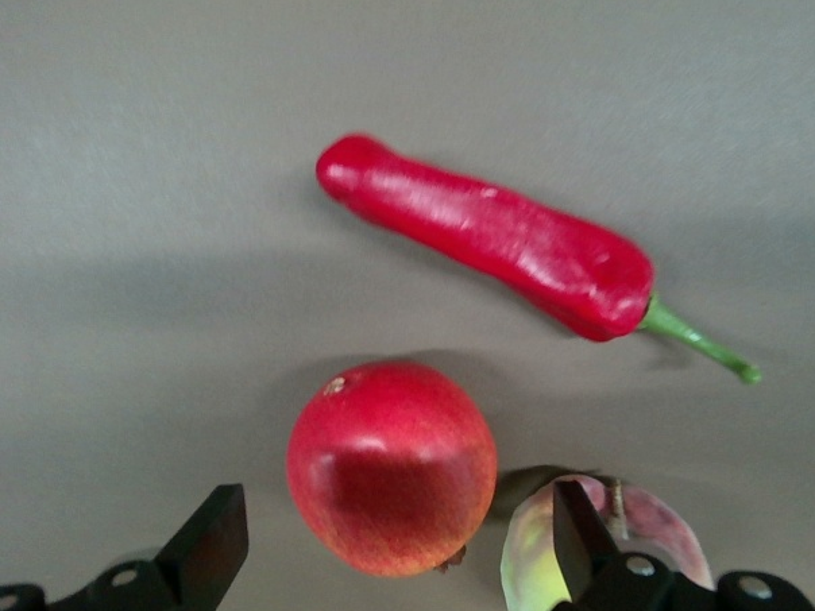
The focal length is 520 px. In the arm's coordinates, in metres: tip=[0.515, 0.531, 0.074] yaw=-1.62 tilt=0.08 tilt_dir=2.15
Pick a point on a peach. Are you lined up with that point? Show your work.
Peach: pixel (532, 571)
Going straight down, the gripper lands at: (401, 489)
Offset right in the picture ≈ 0.045 m
Offset up in the picture ≈ -0.041 m
Picture right, in the arm's axes = (cos(yaw), sin(yaw)) = (cos(-1.62), sin(-1.62)) = (-0.049, -0.999)
Picture up, in the arm's axes = (-sin(yaw), cos(yaw)) = (0.999, -0.049)
Move = offset right × picture right + offset up × picture up = 0.045 × (-0.049, -0.999) + (-0.041) × (0.999, -0.049) = (-0.043, -0.043) m
Goal = tip + move = (0.515, 0.531) + (-0.043, -0.043) = (0.472, 0.488) m
Distance to move = √((-0.043)² + (-0.043)²) = 0.061 m
Lined up (within 0.02 m)? 0.061 ≥ 0.02, so no
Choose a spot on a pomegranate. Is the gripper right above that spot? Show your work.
Pomegranate: pixel (390, 464)
Going straight down, the gripper lands at: (401, 489)
Offset right in the picture ≈ -0.003 m
Offset up in the picture ≈ 0.008 m
Picture right, in the arm's axes = (cos(yaw), sin(yaw)) = (cos(-1.62), sin(-1.62)) = (-0.049, -0.999)
Picture up, in the arm's axes = (-sin(yaw), cos(yaw)) = (0.999, -0.049)
Move = offset right × picture right + offset up × picture up = -0.003 × (-0.049, -0.999) + 0.008 × (0.999, -0.049) = (0.008, 0.003) m
Goal = tip + move = (0.515, 0.531) + (0.008, 0.003) = (0.523, 0.534) m
Distance to move = √(0.008² + 0.003²) = 0.009 m
Lined up (within 0.02 m)? 0.009 < 0.02, so yes
